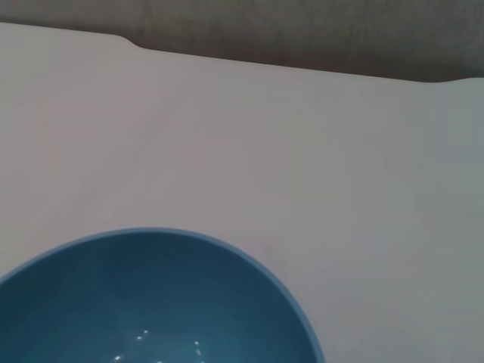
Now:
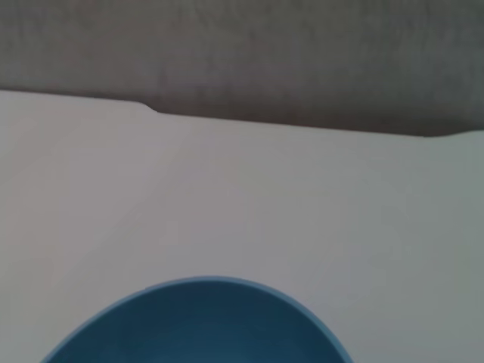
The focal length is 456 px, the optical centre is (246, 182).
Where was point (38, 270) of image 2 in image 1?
[12, 211]
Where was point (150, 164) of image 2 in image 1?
[132, 103]
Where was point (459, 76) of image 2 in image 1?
[465, 17]
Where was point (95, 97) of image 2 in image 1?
[75, 29]
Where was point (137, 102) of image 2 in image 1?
[119, 36]
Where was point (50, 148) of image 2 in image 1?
[25, 83]
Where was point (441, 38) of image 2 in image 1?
out of view
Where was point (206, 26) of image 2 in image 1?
out of view
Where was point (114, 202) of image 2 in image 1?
[93, 142]
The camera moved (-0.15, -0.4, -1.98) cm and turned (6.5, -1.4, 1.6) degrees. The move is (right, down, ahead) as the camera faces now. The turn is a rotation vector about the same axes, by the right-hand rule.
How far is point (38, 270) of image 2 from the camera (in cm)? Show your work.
In image 1: (12, 211)
Lens distortion: small
Without the rotation = (12, 211) rotated by (-6.5, 1.4, -1.6) degrees = (24, 269)
Disparity in x = 24 - 38 = -14 px
Pixels from centre = 24 - 246 = -222 px
Depth = (focal length * move right - pixels from centre * move ahead) / disparity = (456 * (-0.15) - (-222) * (-1.98)) / (-14) = (-68.4 - 439.56) / (-14) = -507.96 / (-14) = 36.3 cm
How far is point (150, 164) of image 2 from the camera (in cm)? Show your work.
In image 1: (132, 103)
Lens distortion: small
Without the rotation = (132, 103) rotated by (-6.5, 1.4, -1.6) degrees = (144, 159)
Disparity in x = 144 - 150 = -6 px, too small to triangulate
Depth by eye ≈ 47.4 cm
